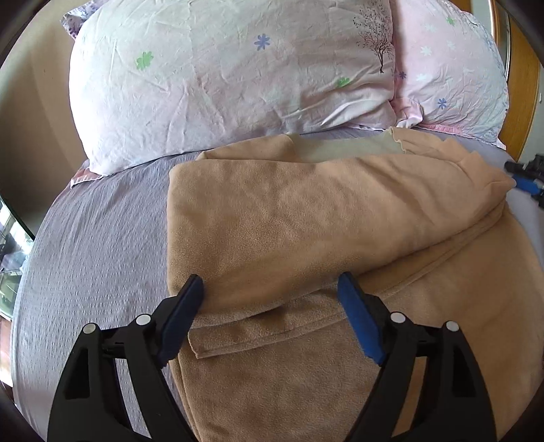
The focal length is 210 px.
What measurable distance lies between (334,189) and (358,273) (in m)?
0.07

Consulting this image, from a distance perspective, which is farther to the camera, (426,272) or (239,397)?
(426,272)

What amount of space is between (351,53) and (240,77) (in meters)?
0.15

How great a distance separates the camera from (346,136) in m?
0.25

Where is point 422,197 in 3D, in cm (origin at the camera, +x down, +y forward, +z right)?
(-2.1, 14.0, 12.6)

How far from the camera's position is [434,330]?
6.2 centimetres

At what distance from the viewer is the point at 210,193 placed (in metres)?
0.15

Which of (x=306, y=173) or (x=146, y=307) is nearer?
(x=146, y=307)

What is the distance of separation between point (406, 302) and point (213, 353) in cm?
11.6

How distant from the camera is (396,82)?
258 millimetres

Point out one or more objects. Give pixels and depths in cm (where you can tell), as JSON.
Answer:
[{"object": "wooden headboard", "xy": [524, 85]}, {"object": "tan fleece garment", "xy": [306, 218], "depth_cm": 13.6}, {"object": "lavender bed sheet", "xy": [95, 245], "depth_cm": 15.8}]

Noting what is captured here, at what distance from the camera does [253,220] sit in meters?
0.14

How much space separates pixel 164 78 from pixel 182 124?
0.06 m

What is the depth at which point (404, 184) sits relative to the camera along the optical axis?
0.494ft

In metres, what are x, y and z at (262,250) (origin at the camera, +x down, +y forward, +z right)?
(0.015, 0.121, -0.004)

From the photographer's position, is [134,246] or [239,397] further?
[134,246]

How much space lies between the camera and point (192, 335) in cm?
9.2

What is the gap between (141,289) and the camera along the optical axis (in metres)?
0.13
